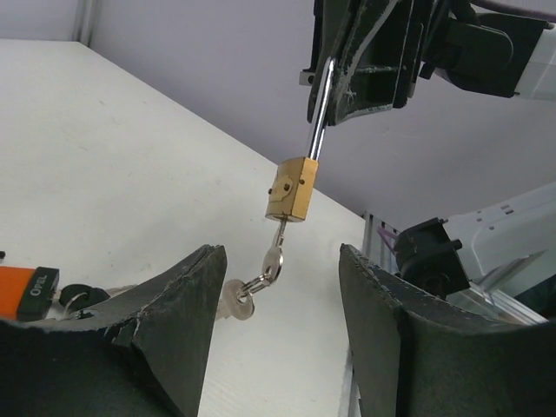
Pixel (195, 275) is less than 40 millimetres from camera, true?
[A] No [B] Yes
A
Tell me: pixel (178, 104) or pixel (142, 137), which is nearer the camera?
[A] pixel (142, 137) [B] pixel (178, 104)
A
Camera distance of pixel (499, 263)?
[A] 367 millimetres [B] 693 millimetres
A
